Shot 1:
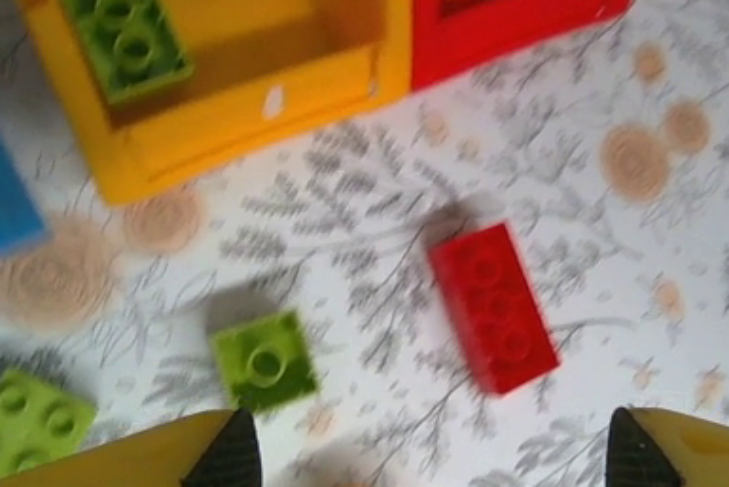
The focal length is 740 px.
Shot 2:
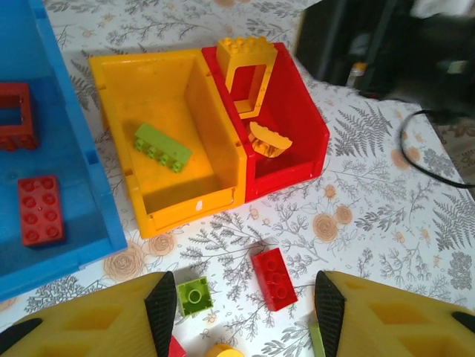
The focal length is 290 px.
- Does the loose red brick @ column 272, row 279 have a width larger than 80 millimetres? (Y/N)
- N
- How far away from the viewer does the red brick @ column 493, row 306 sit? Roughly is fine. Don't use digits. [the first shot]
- two hundred ninety-seven millimetres
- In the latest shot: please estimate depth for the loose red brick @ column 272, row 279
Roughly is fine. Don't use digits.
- three hundred twenty-nine millimetres
